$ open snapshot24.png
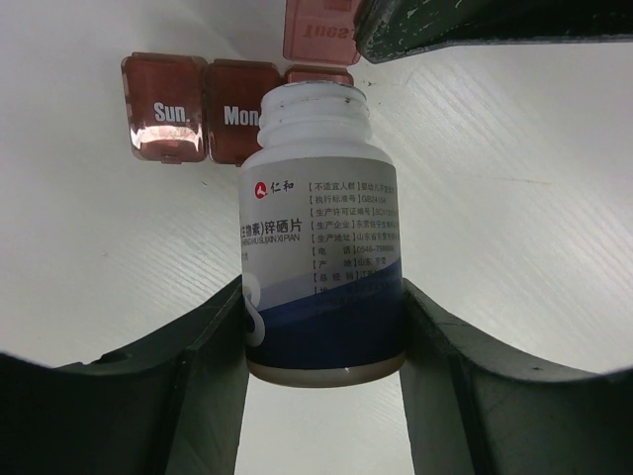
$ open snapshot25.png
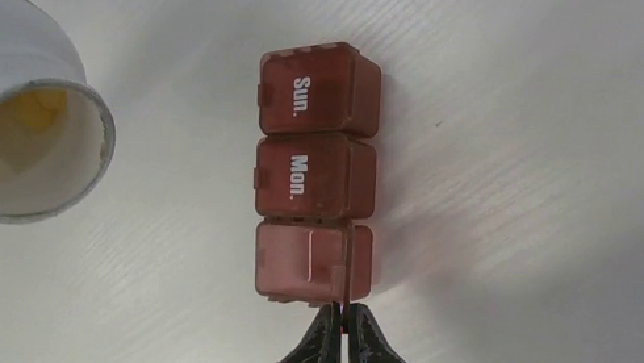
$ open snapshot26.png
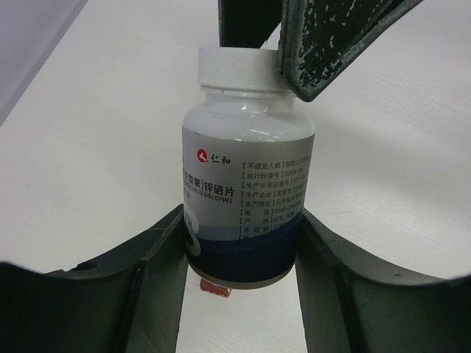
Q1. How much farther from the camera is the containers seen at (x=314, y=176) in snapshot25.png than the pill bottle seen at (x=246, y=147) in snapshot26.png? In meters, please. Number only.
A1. 0.081

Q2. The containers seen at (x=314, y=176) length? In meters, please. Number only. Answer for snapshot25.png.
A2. 0.041

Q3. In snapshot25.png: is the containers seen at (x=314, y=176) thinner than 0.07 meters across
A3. yes

